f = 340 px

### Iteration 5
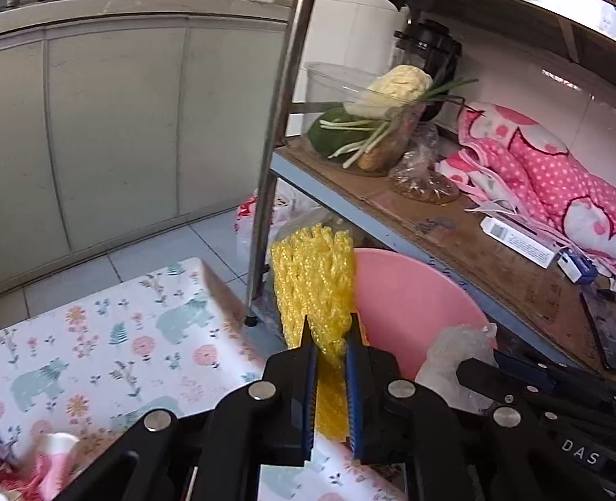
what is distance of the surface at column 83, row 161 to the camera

75 centimetres

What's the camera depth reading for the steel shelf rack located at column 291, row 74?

53 centimetres

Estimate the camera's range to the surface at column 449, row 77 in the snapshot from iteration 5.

53 centimetres

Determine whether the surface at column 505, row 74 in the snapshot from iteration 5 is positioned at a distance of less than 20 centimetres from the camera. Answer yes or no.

No


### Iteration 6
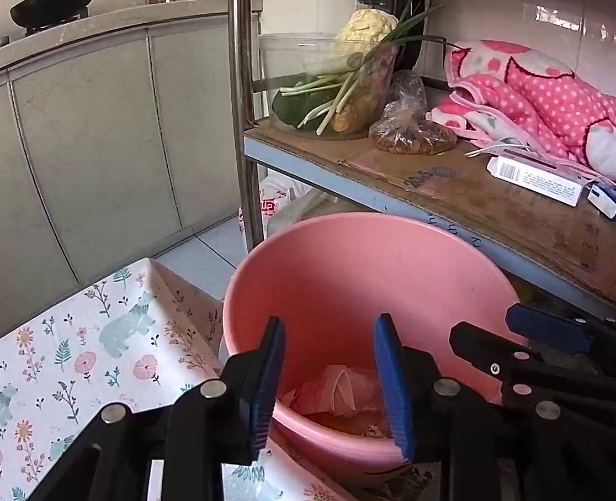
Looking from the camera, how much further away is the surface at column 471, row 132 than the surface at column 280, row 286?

17 centimetres

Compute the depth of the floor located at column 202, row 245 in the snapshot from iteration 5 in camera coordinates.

113 centimetres

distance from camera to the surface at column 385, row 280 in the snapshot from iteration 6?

35 centimetres

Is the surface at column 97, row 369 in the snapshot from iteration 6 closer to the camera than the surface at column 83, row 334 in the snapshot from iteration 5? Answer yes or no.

Yes

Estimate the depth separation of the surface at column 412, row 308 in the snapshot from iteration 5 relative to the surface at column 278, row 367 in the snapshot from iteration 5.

33 centimetres

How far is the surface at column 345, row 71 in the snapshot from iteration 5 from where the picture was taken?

60 centimetres

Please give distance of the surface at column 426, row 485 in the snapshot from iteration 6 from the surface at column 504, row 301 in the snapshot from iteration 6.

25 centimetres

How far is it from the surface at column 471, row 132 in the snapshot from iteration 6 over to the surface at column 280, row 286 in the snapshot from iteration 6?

39 centimetres

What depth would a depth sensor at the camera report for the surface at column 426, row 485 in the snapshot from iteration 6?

31 centimetres

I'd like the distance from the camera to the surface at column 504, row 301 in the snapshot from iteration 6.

24 centimetres

